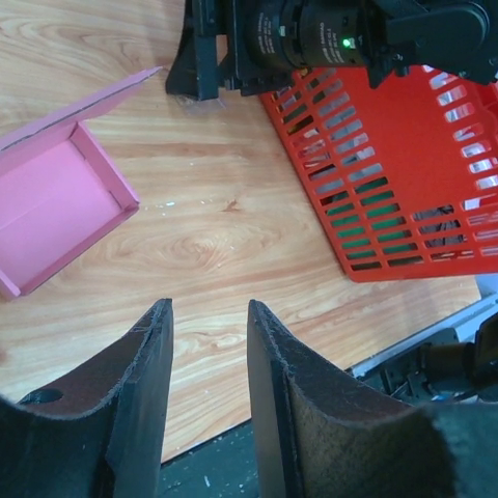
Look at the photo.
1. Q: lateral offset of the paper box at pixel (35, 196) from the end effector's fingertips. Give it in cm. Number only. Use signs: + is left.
13.6
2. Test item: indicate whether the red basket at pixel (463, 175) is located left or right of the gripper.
right
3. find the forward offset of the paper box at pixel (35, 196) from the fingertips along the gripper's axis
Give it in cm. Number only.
17.0
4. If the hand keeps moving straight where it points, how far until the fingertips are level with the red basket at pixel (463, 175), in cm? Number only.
22.0
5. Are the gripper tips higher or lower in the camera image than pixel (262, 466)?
higher
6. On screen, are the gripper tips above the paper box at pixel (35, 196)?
no
